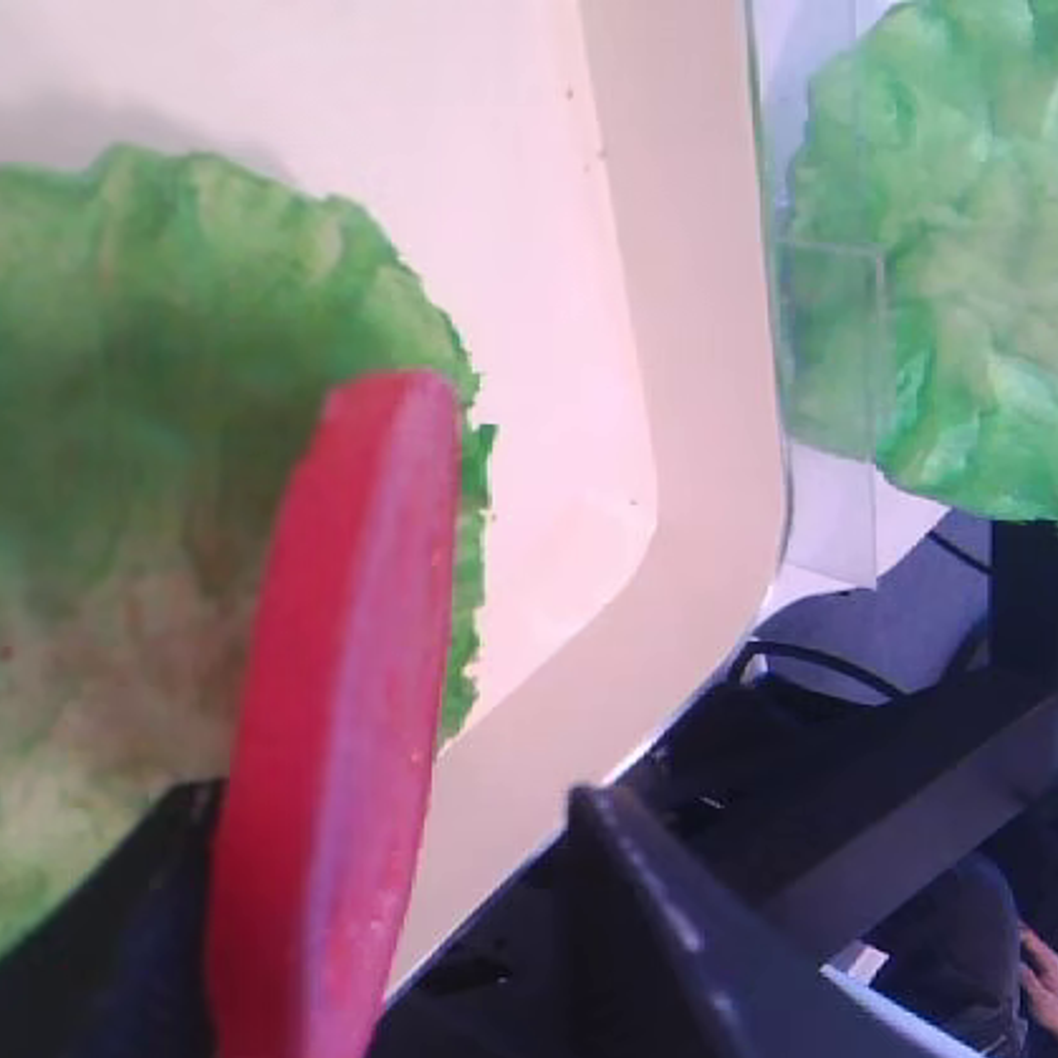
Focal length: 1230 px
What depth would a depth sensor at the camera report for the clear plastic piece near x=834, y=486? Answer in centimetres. About 26.1 centimeters.
